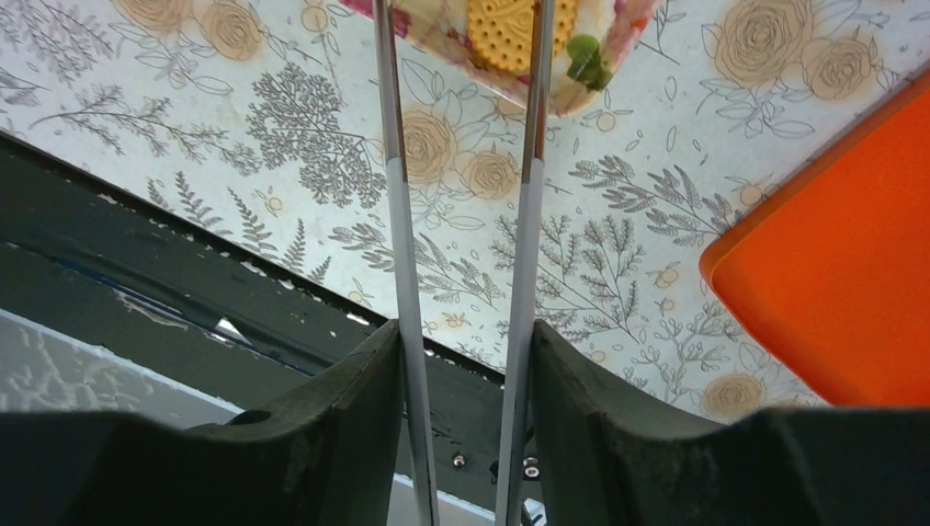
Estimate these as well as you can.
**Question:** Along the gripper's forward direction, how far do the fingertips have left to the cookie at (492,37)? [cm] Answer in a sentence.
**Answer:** Measured along the approach axis, the fingertips are short of the cookie at (492,37) by 13.3cm.

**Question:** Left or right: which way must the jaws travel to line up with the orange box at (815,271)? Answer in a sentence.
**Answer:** In the photo, the orange box at (815,271) is found to the right of the gripper.

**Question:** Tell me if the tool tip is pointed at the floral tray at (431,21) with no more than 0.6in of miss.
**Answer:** no

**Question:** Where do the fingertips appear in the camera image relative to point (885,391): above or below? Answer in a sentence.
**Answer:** In the camera image, the fingertips are above point (885,391).

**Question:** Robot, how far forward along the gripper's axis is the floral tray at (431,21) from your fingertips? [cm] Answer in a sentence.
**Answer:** The forward offset of the floral tray at (431,21) from the gripper's fingertips along the approach axis is 14.8cm.

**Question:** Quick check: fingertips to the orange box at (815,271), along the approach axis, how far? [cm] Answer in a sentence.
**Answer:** The gripper's remaining advance to be level with the orange box at (815,271) is 8.7cm.

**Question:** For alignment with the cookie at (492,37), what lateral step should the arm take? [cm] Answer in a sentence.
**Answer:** With respect to the gripper tips, the lateral displacement of the cookie at (492,37) is 1.1cm to the right.

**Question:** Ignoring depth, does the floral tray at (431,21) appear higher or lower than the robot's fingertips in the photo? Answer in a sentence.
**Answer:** The floral tray at (431,21) is higher in the photo.

